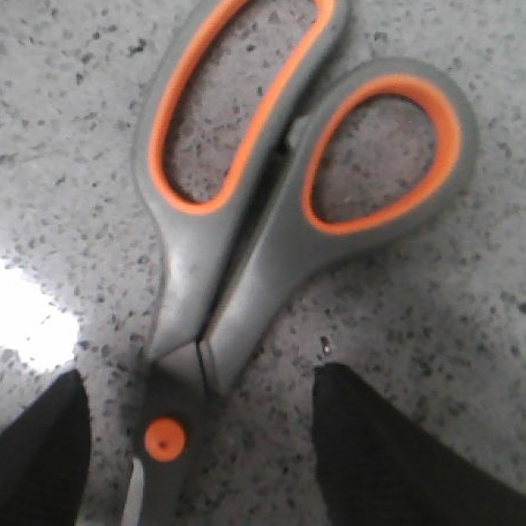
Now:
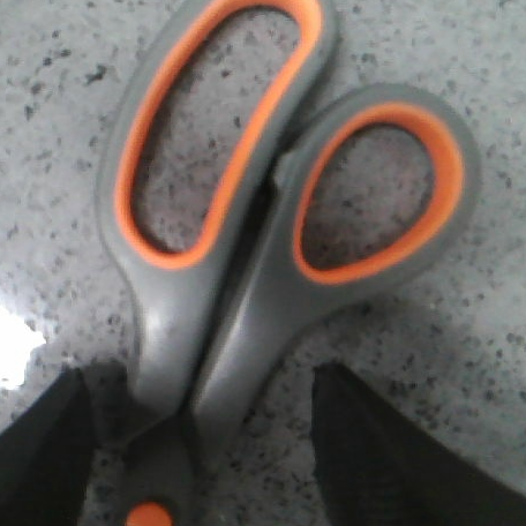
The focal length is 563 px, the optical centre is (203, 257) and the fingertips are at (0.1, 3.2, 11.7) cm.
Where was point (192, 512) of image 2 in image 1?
[203, 432]
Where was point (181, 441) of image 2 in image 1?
[197, 366]
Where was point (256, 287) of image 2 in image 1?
[270, 232]
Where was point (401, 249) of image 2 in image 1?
[403, 206]
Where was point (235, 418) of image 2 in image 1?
[246, 348]
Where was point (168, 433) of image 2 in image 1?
[186, 357]
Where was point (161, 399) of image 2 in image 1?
[180, 327]
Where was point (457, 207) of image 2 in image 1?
[456, 168]
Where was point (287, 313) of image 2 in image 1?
[297, 259]
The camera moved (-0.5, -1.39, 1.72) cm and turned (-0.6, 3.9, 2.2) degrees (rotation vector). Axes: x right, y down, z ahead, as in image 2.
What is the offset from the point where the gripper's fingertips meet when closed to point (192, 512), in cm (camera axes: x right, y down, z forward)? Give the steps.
In image 1: (203, 432)
Lens distortion: small
Without the rotation = (203, 432) rotated by (0.6, -3.9, -2.2) degrees = (171, 426)
Disparity in y = 426 − 512 = -86 px
Pixels from centre = 426 − 257 = 169 px
Depth = (focal length × move down − pixels from centre × move ahead) ÷ disparity = (563 × (-1.39) − 169 × 1.72) ÷ (-86) = (-782.57 − 290.68) ÷ (-86) = -1073.25 ÷ (-86) = 12.5 cm
Right of the camera = (x − centre x) × depth ÷ focal length = (192 − 203) × 12.5 ÷ 563 = -0.2 cm
Down from the camera = (y − centre y) × depth ÷ focal length = (512 − 257) × 12.5 ÷ 563 = 5.7 cm
Offset = (right, down, depth) − fingertips = (-0.2, 5.7, 12.5) − (0.1, 3.2, 11.7) = (-0.3, 2.5, 0.8) cm
Between the fingers? no
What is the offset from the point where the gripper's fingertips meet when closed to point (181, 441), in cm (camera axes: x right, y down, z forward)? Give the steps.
In image 1: (197, 366)
Lens distortion: small
Without the rotation = (197, 366) rotated by (0.6, -3.9, -2.2) degrees = (163, 361)
Disparity in y = 361 − 441 = -80 px
Pixels from centre = 361 − 257 = 104 px
Depth = (focal length × move down − pixels from centre × move ahead) ÷ disparity = (563 × (-1.39) − 104 × 1.72) ÷ (-80) = (-782.57 − 178.88) ÷ (-80) = -961.45 ÷ (-80) = 12.0 cm
Right of the camera = (x − centre x) × depth ÷ focal length = (181 − 203) × 12.0 ÷ 563 = -0.5 cm
Down from the camera = (y − centre y) × depth ÷ focal length = (441 − 257) × 12.0 ÷ 563 = 3.9 cm
Offset = (right, down, depth) − fingertips = (-0.5, 3.9, 12.0) − (0.1, 3.2, 11.7) = (-0.6, 0.7, 0.3) cm
Between the fingers? yes
